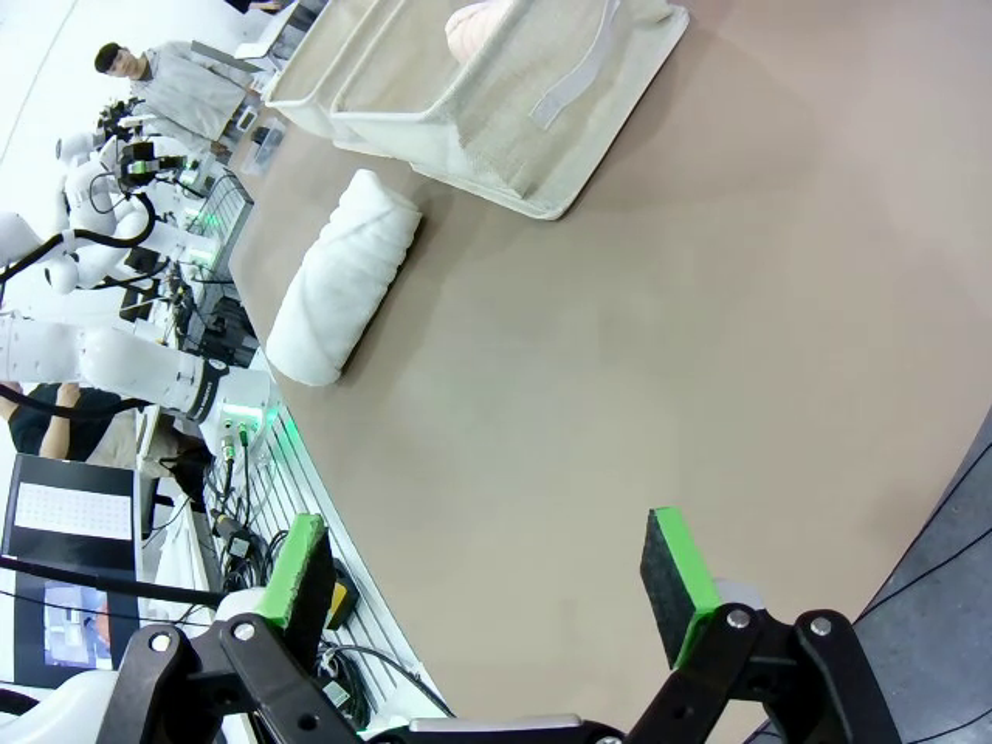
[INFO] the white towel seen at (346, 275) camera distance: 51.3 cm
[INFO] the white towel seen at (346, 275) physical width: 8.4 cm
